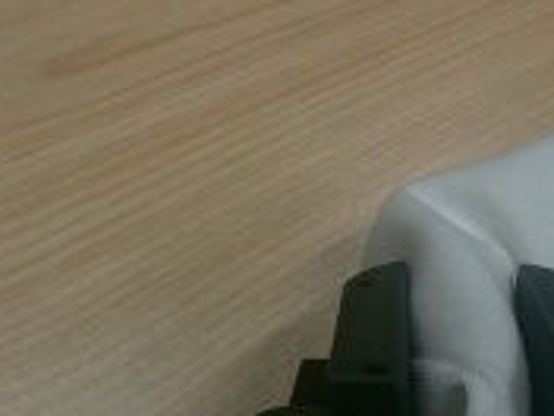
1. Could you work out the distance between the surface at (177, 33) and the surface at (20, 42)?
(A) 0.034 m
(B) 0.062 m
(A)
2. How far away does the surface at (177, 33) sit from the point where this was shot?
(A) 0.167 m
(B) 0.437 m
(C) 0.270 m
(A)
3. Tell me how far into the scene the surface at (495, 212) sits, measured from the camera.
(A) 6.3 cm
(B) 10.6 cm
(B)
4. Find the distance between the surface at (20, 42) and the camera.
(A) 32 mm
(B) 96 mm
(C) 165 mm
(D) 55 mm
(C)
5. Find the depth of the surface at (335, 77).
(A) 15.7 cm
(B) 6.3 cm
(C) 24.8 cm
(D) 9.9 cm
(A)
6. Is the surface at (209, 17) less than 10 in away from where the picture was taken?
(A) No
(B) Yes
(B)
